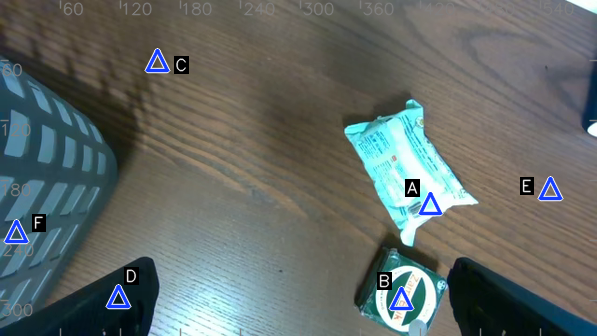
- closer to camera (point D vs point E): Point D.
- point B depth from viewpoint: 267 mm.
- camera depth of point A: 267 mm.
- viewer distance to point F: 169 mm.
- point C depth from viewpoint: 302 mm.
